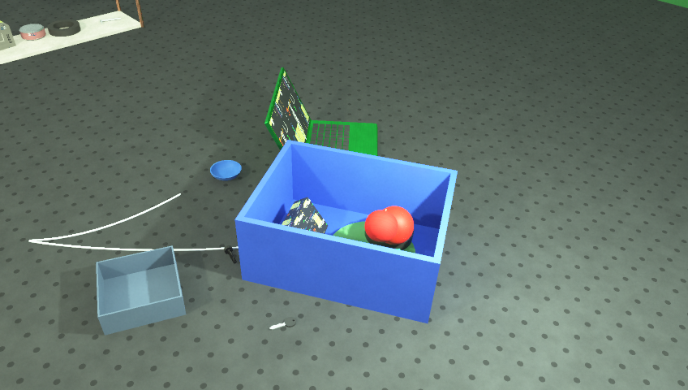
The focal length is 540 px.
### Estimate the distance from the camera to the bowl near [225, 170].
Close to 1.46 meters.

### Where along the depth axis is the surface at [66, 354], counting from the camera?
It's about 1.00 meters away.

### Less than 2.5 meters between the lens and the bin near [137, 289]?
yes

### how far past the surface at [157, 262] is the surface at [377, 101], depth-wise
Around 0.62 meters, I think.

